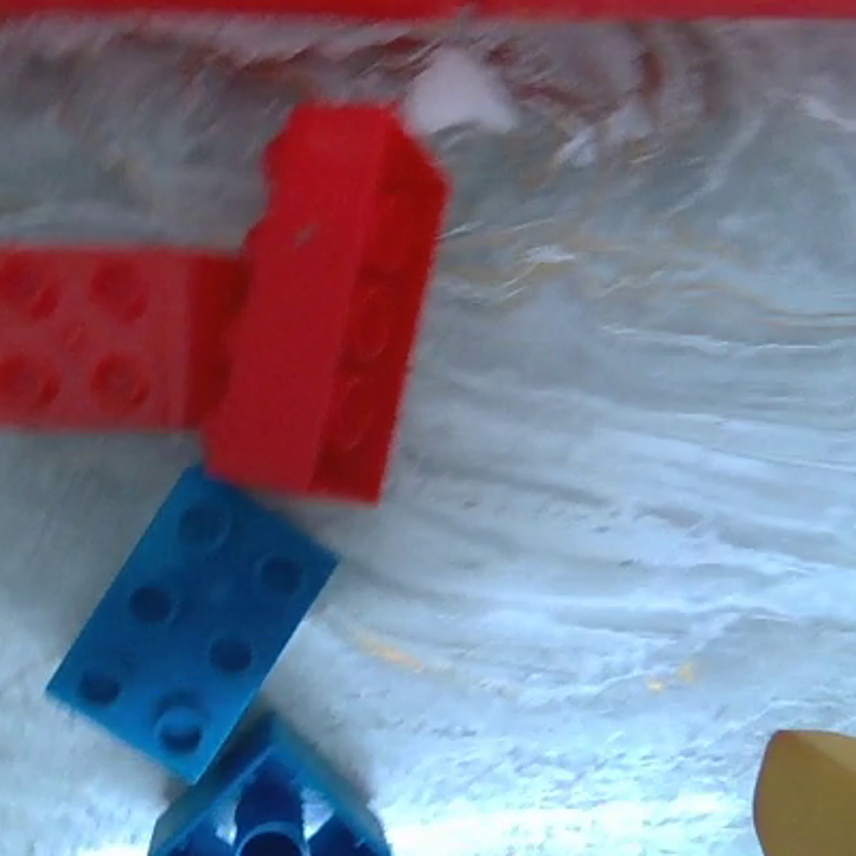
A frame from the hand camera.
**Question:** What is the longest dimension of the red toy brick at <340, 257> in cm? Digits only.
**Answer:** 6.4

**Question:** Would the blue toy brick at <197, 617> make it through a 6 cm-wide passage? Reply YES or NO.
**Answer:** YES

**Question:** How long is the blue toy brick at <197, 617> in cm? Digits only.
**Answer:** 4.7

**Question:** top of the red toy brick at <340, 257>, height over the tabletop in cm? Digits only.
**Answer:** 3.5

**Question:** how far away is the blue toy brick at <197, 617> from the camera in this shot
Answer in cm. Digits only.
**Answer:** 14.7

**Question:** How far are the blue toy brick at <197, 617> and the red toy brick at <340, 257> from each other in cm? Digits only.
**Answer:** 6.6

